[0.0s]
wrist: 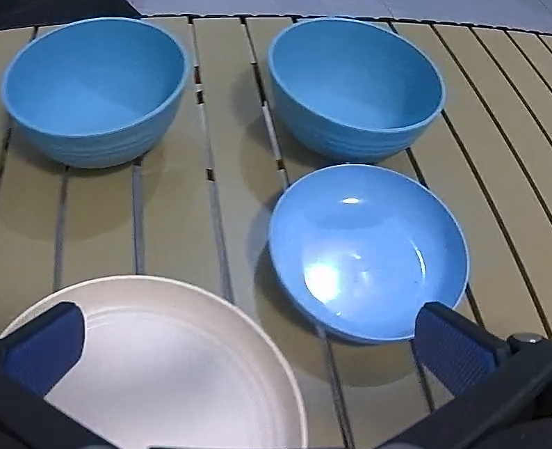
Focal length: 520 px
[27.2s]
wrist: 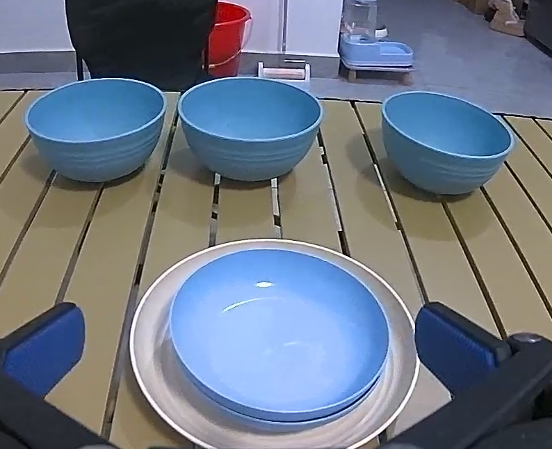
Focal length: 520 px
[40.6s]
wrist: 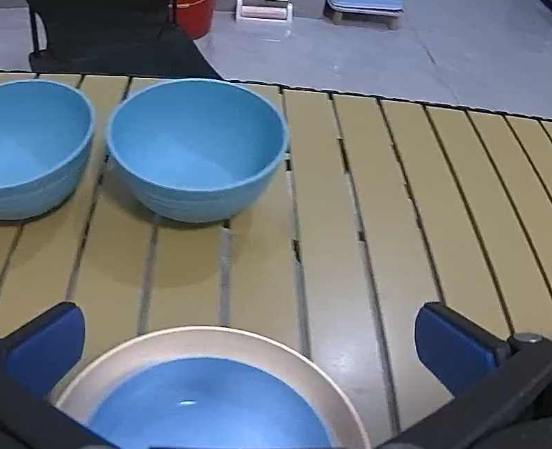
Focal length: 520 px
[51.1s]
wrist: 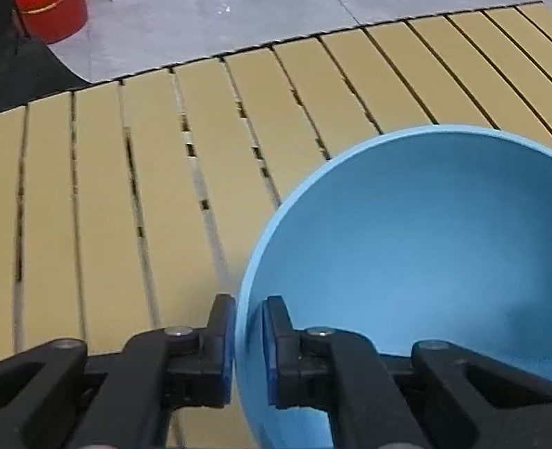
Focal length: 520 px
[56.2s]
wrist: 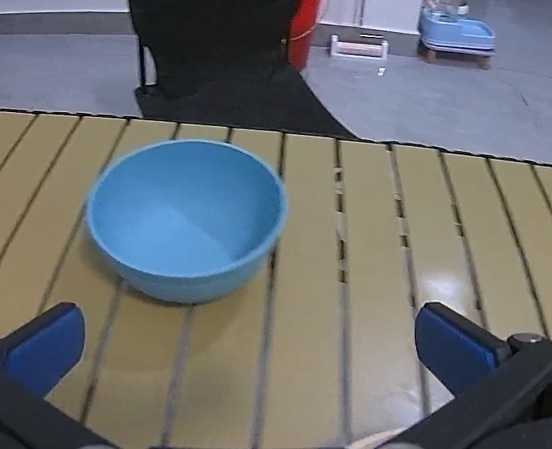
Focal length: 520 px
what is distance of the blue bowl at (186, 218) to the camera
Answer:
44.9 cm.
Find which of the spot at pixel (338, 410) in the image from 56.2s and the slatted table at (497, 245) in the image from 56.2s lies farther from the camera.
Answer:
The slatted table at (497, 245) in the image from 56.2s.
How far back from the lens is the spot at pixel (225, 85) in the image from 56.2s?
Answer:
102.6 cm.
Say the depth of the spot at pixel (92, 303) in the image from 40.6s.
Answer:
37.4 cm.
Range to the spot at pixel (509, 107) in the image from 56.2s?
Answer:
161.8 cm.
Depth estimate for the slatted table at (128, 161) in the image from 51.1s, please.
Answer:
48.7 cm.
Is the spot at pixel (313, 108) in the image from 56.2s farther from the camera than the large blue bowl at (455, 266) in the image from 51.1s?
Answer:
Yes.
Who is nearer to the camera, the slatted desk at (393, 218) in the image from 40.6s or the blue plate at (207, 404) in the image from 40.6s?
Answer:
The blue plate.
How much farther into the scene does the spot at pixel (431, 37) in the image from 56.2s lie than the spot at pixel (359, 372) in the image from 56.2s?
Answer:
135.2 cm.
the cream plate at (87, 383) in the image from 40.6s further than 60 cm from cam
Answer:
No.
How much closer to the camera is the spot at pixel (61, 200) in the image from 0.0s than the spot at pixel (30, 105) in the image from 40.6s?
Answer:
5.8 cm.
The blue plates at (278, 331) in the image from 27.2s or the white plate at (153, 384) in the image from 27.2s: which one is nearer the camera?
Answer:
The white plate.
